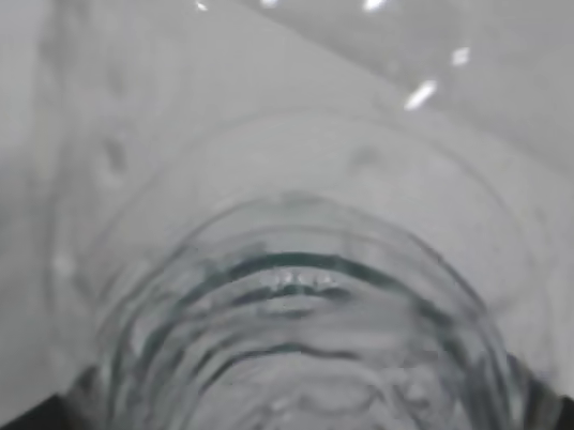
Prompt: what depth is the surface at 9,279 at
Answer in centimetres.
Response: 26.0 cm

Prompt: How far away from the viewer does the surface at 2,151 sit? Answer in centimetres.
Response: 31.7 cm

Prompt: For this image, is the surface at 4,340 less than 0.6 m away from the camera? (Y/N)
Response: Y

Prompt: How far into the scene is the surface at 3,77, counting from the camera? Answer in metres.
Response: 0.364 m

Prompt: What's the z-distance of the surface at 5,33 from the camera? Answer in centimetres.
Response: 39.8 cm

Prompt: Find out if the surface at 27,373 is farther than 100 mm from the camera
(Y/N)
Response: Y

